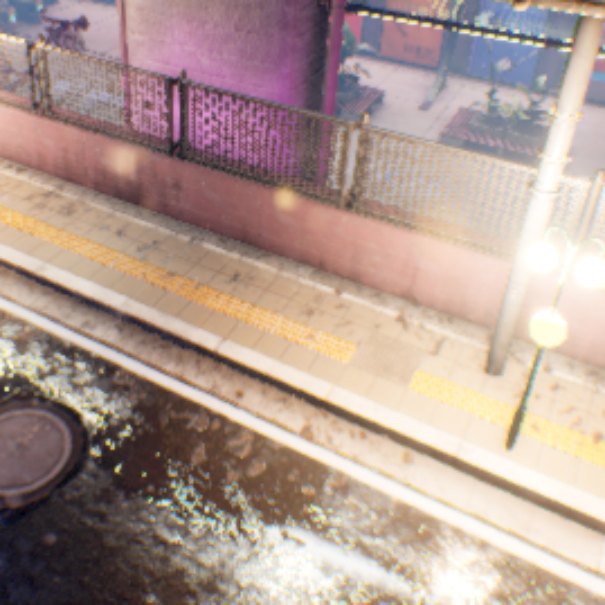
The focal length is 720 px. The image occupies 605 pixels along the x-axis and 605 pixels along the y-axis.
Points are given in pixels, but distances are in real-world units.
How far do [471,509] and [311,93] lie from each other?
6414 millimetres

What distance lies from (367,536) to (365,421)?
1.22 m

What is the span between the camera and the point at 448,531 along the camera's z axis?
7.25 m

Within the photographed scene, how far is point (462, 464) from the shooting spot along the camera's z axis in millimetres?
7675

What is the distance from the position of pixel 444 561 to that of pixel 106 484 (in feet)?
10.4

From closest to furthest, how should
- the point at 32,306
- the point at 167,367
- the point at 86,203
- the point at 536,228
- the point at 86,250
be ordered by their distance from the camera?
1. the point at 536,228
2. the point at 167,367
3. the point at 32,306
4. the point at 86,250
5. the point at 86,203

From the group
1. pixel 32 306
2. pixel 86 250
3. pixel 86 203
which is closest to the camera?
pixel 32 306

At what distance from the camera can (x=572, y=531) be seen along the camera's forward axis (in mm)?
7378

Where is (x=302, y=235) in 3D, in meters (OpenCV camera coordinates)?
(-0.04, -0.94, 9.44)

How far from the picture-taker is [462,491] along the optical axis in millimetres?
7580

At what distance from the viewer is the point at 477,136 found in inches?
994

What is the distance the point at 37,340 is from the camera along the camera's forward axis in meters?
8.53

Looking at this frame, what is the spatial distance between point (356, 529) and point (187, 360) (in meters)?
2.65

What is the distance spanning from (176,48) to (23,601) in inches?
303

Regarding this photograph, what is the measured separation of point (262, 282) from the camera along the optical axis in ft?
30.9

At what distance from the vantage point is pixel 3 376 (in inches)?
317

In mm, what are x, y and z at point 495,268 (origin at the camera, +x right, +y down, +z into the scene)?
(2130, -460, 8524)

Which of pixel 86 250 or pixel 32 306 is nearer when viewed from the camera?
pixel 32 306

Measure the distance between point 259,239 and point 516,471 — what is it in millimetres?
4204

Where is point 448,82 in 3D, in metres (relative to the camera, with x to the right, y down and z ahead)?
(6.10, -9.54, 30.46)

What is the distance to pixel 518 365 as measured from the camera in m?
8.69

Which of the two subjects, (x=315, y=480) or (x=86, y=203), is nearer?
(x=315, y=480)

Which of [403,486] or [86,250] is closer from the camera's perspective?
[403,486]
